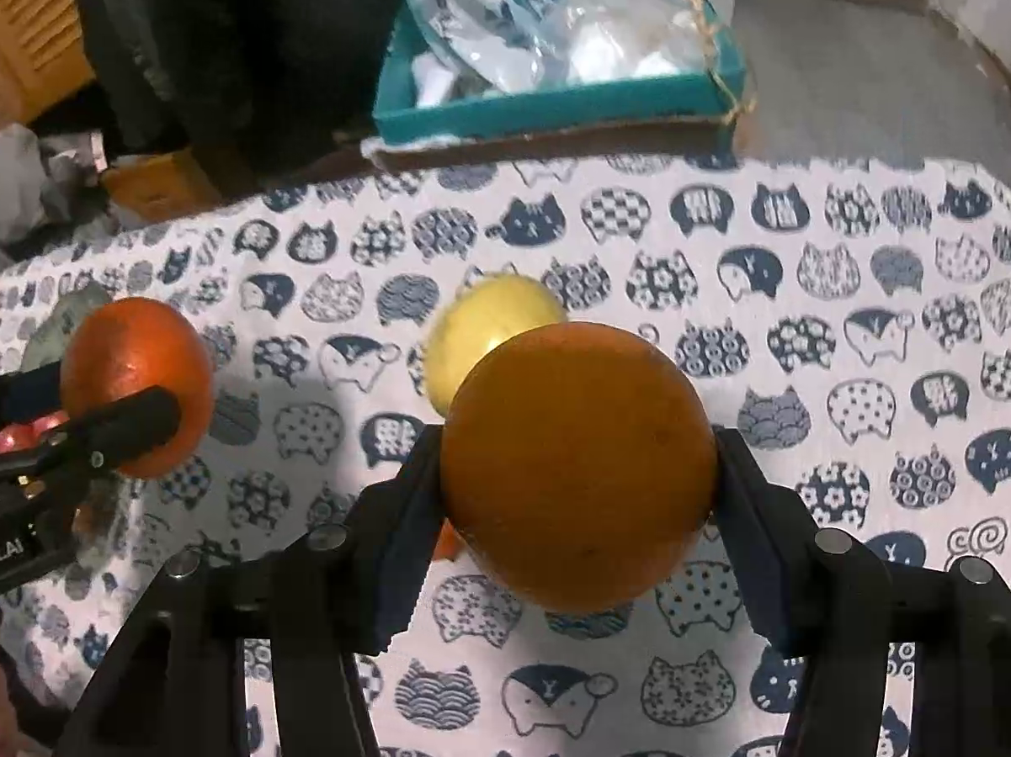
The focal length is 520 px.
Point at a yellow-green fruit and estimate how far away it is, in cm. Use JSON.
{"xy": [506, 305], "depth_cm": 23.2}
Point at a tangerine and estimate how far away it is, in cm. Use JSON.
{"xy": [576, 457], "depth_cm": 8.8}
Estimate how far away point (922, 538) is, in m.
0.200
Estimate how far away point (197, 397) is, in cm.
13.9
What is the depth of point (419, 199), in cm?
31.9
